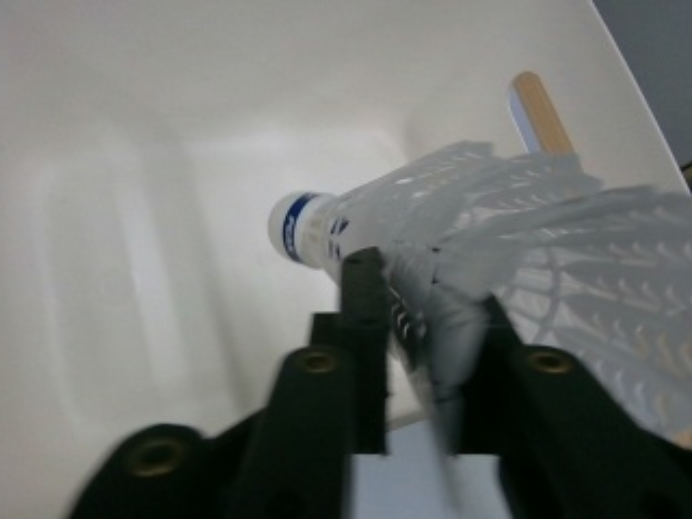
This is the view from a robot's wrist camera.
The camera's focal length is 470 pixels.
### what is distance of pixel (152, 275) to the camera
Roughly 24 centimetres from the viewpoint.

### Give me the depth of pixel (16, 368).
Maybe 21 centimetres.

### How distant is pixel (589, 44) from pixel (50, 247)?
Just about 27 centimetres.

